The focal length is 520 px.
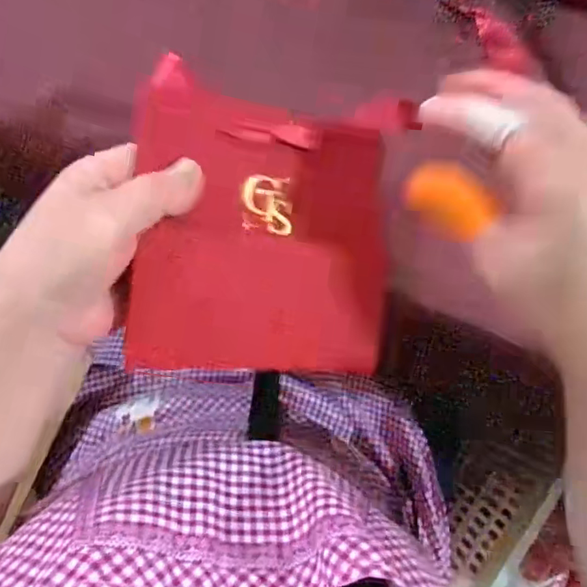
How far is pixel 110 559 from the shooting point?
20.7cm

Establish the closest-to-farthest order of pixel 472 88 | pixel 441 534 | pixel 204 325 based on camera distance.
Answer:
pixel 472 88, pixel 204 325, pixel 441 534

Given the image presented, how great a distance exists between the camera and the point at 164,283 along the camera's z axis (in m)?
0.263

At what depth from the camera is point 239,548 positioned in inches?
9.61

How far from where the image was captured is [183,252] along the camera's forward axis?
0.872 ft

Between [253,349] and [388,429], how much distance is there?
0.835 feet

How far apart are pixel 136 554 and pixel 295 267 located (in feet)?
0.523

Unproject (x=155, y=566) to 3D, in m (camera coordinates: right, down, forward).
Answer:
(-0.057, 0.112, 0.215)

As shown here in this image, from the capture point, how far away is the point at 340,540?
0.743 feet

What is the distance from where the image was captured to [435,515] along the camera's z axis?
0.475m

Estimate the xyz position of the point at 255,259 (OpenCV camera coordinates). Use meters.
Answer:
(-0.021, -0.018, 0.286)

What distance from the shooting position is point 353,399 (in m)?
0.513

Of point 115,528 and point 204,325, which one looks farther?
point 204,325

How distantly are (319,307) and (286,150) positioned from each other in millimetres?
90

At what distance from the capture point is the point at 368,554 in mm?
217

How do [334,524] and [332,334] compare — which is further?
[332,334]

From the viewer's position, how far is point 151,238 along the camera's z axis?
0.251 meters

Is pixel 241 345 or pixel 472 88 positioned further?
pixel 241 345

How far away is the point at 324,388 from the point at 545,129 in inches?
13.58

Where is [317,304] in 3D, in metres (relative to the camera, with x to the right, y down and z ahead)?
(0.014, 0.007, 0.299)

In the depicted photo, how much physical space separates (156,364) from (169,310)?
1.11 inches

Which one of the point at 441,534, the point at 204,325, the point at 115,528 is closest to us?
the point at 115,528

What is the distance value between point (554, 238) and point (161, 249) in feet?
0.594
